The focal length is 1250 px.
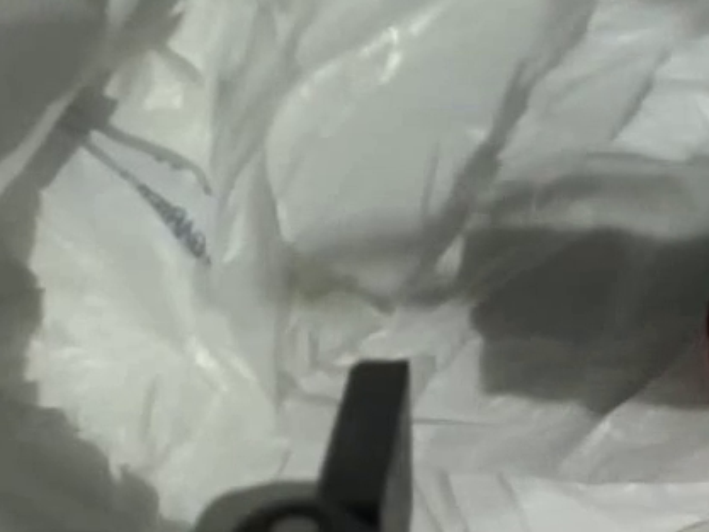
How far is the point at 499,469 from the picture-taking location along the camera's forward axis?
201mm

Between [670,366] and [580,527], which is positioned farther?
[580,527]

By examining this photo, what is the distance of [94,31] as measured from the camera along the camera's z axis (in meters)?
0.174

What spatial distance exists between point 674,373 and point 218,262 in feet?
0.236

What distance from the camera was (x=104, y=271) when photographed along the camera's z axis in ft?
0.671

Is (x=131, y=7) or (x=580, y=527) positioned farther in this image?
(x=580, y=527)

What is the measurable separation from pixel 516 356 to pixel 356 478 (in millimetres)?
66

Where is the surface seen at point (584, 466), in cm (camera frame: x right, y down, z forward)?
(3.7, 3.2, 19.8)

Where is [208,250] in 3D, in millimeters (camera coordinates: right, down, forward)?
(-22, -2, 197)

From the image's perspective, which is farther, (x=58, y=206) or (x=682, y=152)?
(x=58, y=206)

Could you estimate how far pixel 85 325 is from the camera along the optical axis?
0.213 meters

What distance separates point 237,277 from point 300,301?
0.011 metres

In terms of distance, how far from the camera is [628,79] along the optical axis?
0.162 meters

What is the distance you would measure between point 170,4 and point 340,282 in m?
0.047

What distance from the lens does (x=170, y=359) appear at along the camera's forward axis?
0.696 feet

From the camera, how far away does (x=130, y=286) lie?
0.673 ft

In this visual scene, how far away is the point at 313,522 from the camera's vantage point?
118 millimetres

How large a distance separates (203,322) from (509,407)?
0.167 ft

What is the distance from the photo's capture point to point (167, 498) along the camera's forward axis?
0.232 m

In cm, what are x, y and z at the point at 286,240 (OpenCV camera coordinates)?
(-1.0, -0.4, 19.0)

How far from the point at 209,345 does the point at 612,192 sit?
2.88 inches
